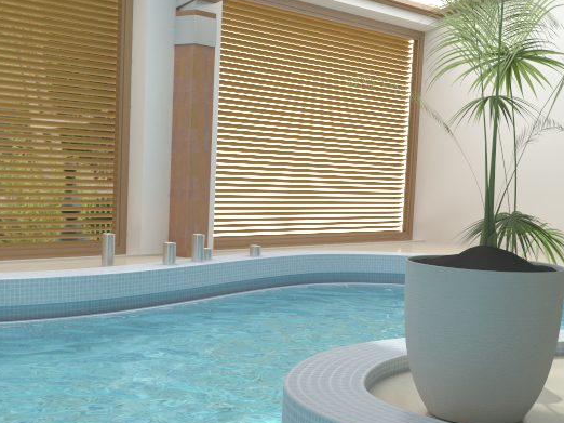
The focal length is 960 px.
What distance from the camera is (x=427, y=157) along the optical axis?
45.7 feet

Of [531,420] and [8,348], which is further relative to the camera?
[8,348]

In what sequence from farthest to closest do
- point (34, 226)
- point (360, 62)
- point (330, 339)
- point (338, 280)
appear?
point (34, 226), point (360, 62), point (338, 280), point (330, 339)

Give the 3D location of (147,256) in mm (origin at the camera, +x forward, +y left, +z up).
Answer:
(9947, 1391, -474)

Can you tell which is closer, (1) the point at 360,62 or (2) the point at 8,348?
(2) the point at 8,348

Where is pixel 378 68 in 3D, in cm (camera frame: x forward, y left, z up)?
(1361, -136, 200)

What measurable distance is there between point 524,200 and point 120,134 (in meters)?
5.77

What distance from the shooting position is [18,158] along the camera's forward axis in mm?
9368

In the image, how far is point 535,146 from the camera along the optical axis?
12790mm

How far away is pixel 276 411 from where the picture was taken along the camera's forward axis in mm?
4904

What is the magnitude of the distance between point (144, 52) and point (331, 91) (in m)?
3.60

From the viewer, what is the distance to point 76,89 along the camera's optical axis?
978 centimetres

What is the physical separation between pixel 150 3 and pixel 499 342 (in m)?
7.05

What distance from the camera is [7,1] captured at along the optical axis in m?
9.22

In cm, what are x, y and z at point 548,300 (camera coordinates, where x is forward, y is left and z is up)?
(371, -104, -35)

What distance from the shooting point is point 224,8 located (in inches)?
444

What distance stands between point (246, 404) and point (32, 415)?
1.10m

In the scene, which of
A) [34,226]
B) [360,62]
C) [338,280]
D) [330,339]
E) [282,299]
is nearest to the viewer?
[330,339]

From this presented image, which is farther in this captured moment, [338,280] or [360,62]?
[360,62]

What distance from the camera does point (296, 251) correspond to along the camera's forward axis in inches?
413

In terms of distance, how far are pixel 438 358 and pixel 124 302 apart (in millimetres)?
4686

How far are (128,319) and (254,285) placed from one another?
234cm

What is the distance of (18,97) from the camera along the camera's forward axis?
9303 mm
